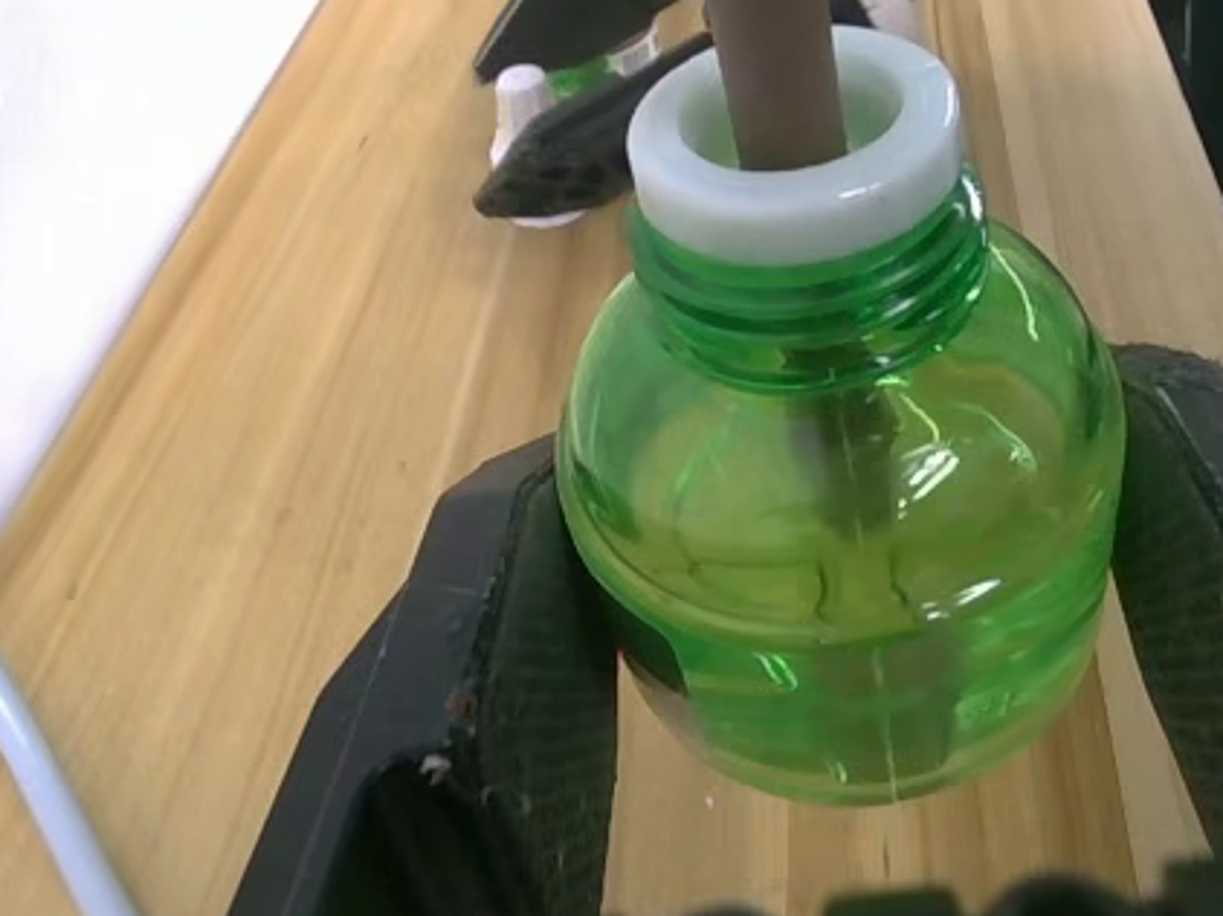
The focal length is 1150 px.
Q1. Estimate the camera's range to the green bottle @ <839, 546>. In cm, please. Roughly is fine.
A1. 8 centimeters.

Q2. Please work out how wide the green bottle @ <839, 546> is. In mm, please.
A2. 42 millimeters.

